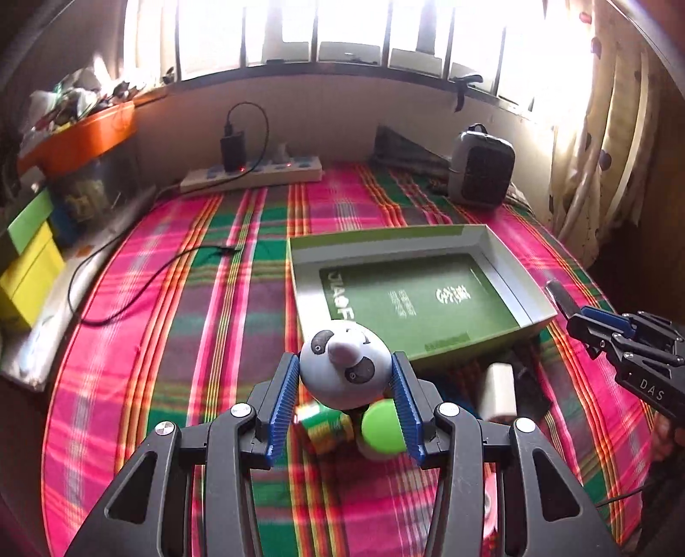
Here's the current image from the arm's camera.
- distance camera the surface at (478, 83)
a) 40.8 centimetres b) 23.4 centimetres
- a) 40.8 centimetres
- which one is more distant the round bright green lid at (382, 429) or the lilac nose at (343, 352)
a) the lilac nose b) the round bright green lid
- b) the round bright green lid
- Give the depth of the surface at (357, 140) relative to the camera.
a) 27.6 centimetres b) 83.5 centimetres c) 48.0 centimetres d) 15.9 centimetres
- c) 48.0 centimetres
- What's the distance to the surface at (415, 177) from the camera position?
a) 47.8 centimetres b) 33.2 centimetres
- a) 47.8 centimetres
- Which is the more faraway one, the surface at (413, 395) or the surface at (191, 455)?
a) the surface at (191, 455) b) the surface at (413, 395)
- b) the surface at (413, 395)
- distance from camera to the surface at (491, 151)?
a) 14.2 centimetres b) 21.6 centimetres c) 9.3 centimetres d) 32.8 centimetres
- d) 32.8 centimetres
